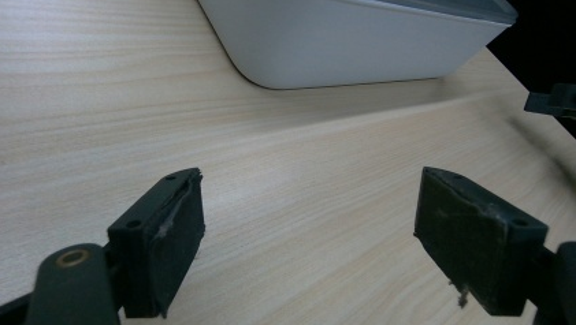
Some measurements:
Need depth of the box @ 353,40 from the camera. Roughly 19.3 cm.
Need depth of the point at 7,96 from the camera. Roughly 13.1 cm.
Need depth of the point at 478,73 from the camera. Roughly 44.0 cm.
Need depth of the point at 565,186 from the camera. Roughly 35.9 cm.
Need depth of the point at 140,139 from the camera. Roughly 14.8 cm.
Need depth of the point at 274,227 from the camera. Roughly 15.5 cm.
